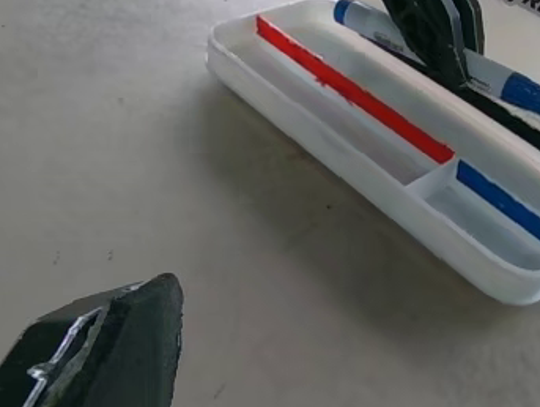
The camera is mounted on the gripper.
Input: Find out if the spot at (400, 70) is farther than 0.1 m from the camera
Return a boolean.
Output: True
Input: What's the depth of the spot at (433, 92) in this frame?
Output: The range from the camera to the spot at (433, 92) is 0.315 m.
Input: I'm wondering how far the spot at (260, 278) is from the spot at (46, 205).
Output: Straight-line distance, the spot at (46, 205) to the spot at (260, 278): 0.091 m.
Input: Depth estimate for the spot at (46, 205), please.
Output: The range from the camera to the spot at (46, 205) is 0.251 m.
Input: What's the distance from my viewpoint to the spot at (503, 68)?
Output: The distance from the camera to the spot at (503, 68) is 0.264 m.
